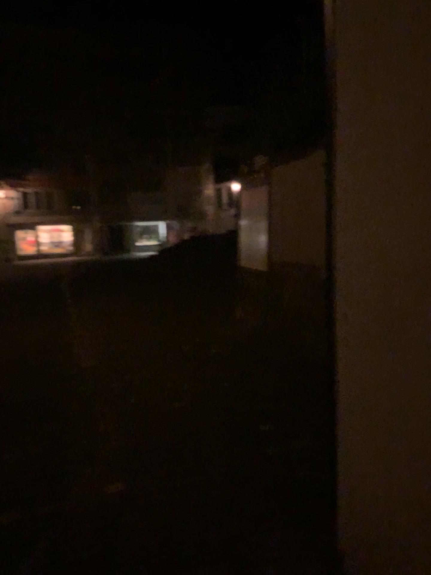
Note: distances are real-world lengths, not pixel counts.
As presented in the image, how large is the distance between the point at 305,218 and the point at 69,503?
3.26 m

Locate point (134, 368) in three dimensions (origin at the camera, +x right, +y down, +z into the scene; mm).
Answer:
(-806, 880, 4887)

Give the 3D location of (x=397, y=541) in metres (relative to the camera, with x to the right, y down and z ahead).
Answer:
(0.54, 0.77, 1.44)

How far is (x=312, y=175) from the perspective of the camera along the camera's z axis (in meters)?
4.49

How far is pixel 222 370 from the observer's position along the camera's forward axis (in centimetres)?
476

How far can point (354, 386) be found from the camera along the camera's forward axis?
1.61 m

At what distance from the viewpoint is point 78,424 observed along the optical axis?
3596 millimetres

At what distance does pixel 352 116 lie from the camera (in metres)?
1.50

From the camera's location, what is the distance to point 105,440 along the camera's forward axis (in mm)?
3330

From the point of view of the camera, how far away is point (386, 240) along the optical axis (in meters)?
1.38

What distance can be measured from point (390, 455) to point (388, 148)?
0.89 meters

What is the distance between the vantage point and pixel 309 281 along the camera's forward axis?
460cm

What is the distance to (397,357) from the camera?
4.51 feet

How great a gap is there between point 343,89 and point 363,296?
0.66 meters

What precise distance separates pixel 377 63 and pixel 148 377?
3754 mm

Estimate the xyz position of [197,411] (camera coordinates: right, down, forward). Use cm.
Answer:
(-13, 101, 377)
